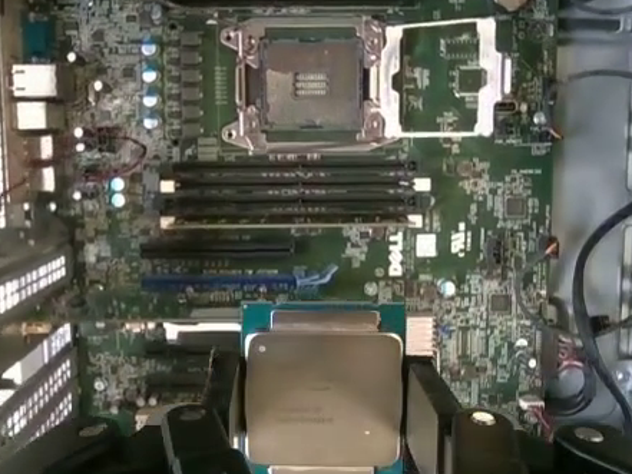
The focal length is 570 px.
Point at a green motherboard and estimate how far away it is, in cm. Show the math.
Position in the image: (308, 106)
Edges: (63, 175), (550, 168)
Apparent size = √((550 - 63)² + (175 - 168)²) = 487 px
True size ≈ 28.6 cm
Depth = focal length · true size / apparent size = 570 · 28.6 / 487 = 33.5 cm
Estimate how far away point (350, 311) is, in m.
0.160
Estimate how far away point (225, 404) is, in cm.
12.5
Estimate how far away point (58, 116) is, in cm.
31.4
